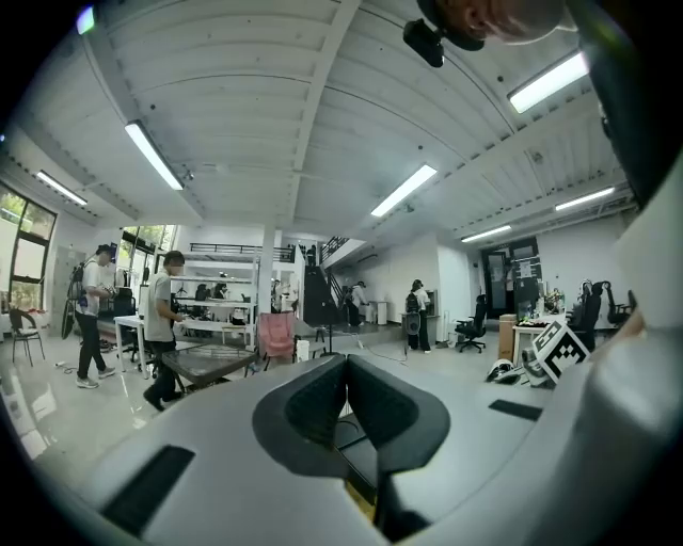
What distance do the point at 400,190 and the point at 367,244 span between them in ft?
8.903

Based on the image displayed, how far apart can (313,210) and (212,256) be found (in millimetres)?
2191

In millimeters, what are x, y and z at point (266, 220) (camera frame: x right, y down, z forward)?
(-1694, -1192, 3179)

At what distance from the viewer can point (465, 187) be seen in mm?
2158

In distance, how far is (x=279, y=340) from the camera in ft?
8.909

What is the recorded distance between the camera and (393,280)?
5032mm

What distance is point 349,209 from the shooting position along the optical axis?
315.2 cm

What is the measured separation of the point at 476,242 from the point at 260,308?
6.305m

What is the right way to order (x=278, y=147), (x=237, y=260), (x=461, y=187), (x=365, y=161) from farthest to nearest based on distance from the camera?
1. (x=237, y=260)
2. (x=461, y=187)
3. (x=365, y=161)
4. (x=278, y=147)

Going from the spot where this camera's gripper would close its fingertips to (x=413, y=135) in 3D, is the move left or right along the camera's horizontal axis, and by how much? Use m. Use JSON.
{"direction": "right", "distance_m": 0.772}

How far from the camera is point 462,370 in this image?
2.077 metres

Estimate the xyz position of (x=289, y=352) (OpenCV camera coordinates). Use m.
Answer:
(-0.996, 1.383, 2.668)

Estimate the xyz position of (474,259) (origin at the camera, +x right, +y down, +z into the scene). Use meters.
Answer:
(4.178, -0.518, 4.435)

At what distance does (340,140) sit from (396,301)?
14.514ft

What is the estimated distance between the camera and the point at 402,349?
11.273ft

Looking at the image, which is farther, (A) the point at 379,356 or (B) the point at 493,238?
(B) the point at 493,238

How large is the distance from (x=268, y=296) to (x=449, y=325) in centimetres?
415.0

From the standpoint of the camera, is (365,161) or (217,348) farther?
(365,161)

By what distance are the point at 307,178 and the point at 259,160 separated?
29.35 inches

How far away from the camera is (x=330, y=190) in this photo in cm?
253.8

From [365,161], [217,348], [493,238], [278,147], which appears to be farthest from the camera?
[493,238]

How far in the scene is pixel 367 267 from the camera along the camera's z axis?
6073 millimetres

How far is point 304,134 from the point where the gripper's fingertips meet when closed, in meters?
1.932

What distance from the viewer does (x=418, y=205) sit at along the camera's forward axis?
2.798 meters

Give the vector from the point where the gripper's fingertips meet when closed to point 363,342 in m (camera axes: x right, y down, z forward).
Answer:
(0.423, 1.556, 3.581)

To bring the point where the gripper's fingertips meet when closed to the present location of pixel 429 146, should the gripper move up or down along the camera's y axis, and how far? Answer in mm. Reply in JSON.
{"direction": "up", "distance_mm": 1637}
